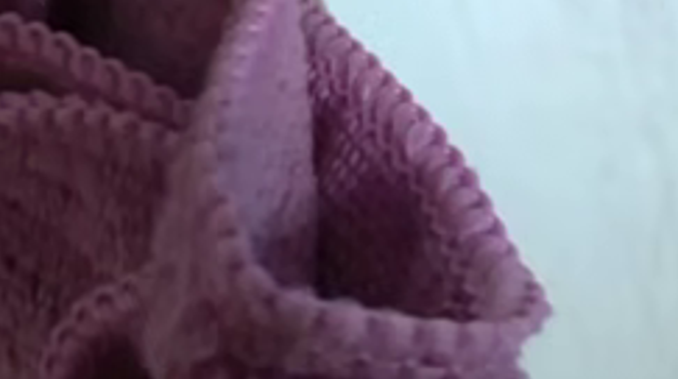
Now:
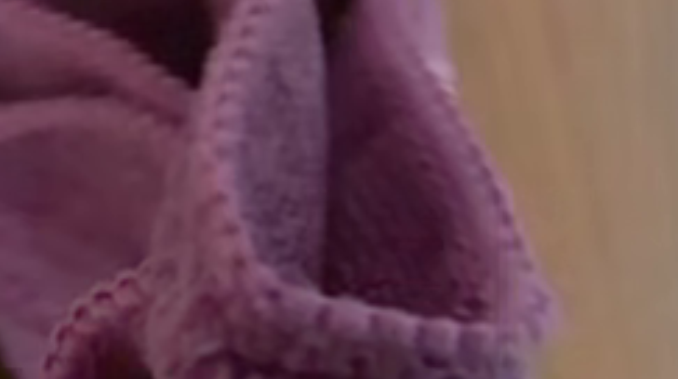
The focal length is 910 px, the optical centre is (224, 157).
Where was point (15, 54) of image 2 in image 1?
moved
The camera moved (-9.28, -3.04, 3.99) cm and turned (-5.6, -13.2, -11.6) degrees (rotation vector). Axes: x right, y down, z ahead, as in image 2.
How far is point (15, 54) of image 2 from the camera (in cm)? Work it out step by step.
Match in image 1: it moved, so can't triangulate
Depth by eye ≈ 12.2 cm
